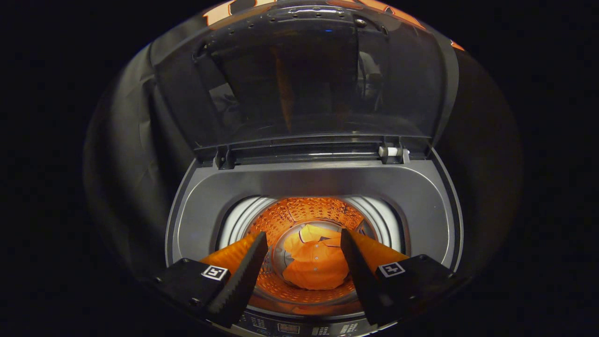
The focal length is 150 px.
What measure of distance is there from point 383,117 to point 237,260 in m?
0.212

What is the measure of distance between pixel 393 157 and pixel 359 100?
0.085 m

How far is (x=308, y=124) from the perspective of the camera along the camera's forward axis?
0.167 meters

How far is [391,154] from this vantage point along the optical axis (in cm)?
15.4

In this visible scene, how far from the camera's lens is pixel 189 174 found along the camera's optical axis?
0.179 meters

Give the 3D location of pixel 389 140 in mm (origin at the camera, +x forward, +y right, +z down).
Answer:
(162, 104, -48)

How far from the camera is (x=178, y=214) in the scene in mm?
145

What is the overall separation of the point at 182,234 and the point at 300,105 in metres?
0.226

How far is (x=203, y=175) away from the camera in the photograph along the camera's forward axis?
18.0 centimetres

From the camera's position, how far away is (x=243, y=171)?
0.592ft

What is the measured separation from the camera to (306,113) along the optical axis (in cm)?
15.8

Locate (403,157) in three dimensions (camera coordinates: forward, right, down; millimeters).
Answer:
(151, 116, -23)

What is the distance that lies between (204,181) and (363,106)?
0.731ft

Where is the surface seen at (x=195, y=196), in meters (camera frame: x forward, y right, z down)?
(0.168, -0.146, 0.033)

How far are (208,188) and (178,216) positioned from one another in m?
0.066

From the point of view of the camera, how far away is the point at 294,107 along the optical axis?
0.500ft

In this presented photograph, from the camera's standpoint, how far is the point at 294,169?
0.173 metres
